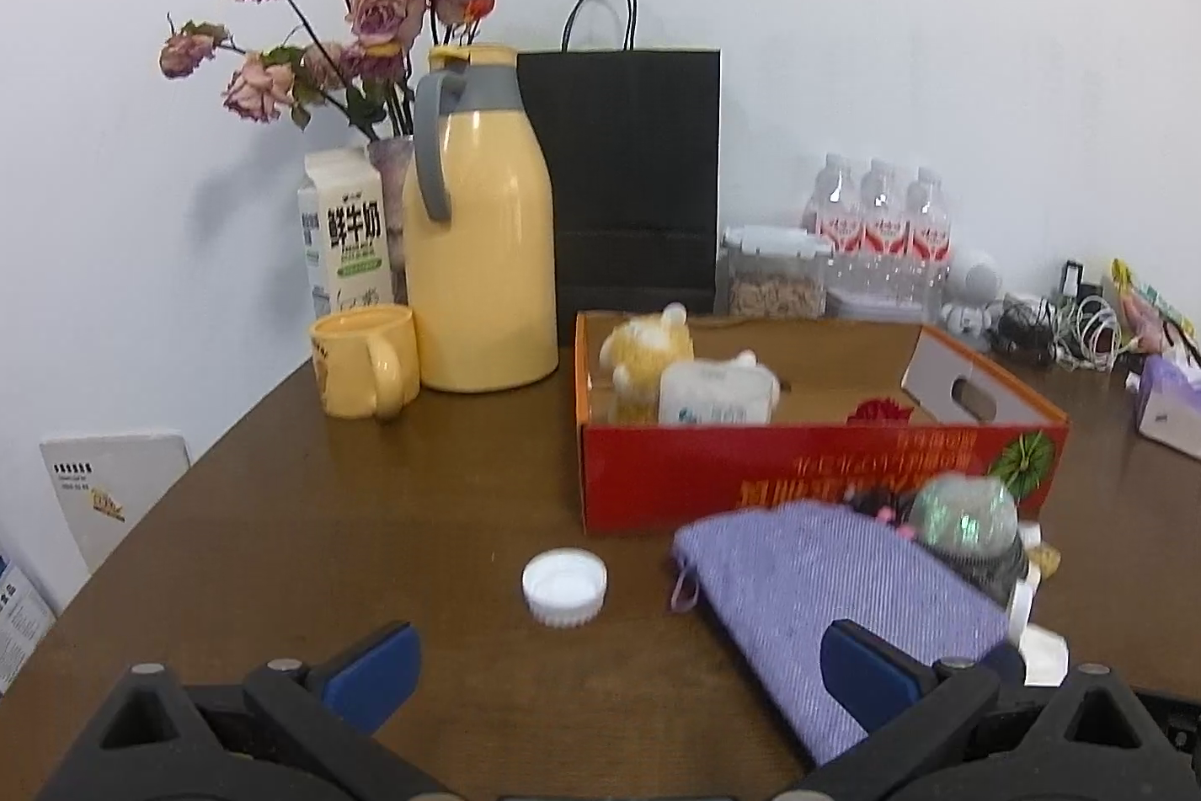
Q: Jaw opening for the white cap @ (563, 583), in centimeters? Answer in a sentence.
A: The true width of the white cap @ (563, 583) is 4.0 cm.
Q: Which is nearer to the camera, would you say: the yellow jug or the white cap @ (563, 583)? Answer in a sentence.
A: Measured from the camera, the closer of the yellow jug and the white cap @ (563, 583) is the white cap.
Q: between the milk carton @ (342, 187) and the box @ (829, 442) which is further from camera
Answer in a sentence.
A: Seen from the camera, of the milk carton @ (342, 187) and the box @ (829, 442) the further one is the milk carton.
